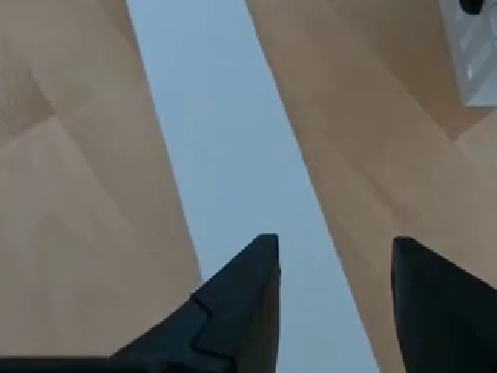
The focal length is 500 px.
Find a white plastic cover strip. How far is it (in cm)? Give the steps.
Location: (236, 160)
Endpoints: (183, 207), (304, 163)
Size in pixels = √((304 - 183)² + (207 - 163)²) = 129 px
Actual size ≈ 5.1 cm
Distance from the camera = focal length · actual size / size in pixels = 500 · 5.1 / 129 = 19.8 cm
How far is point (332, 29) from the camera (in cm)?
22.5
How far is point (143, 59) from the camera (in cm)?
21.6
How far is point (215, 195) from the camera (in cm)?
19.7
